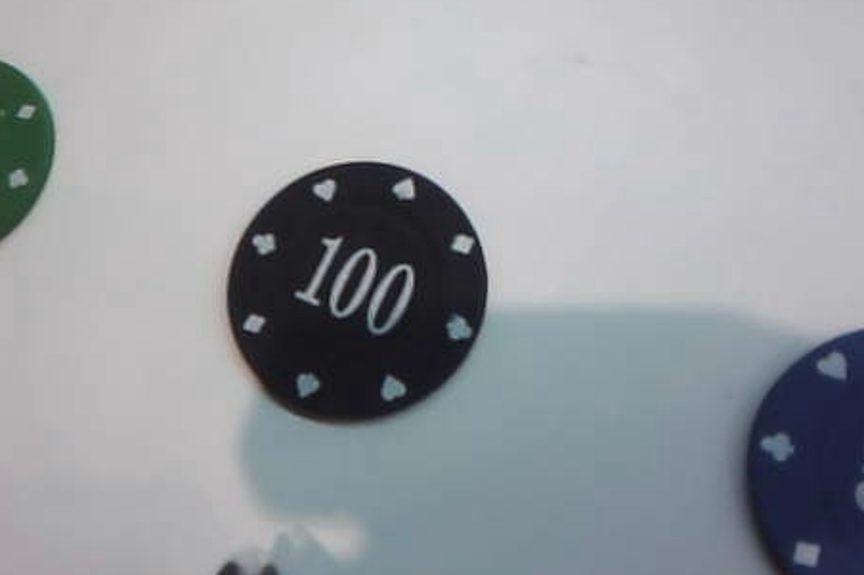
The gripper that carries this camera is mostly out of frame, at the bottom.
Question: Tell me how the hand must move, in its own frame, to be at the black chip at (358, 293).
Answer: It needs 1.2 centimetres right, 0.8 centimetres up and 4.1 centimetres forward.

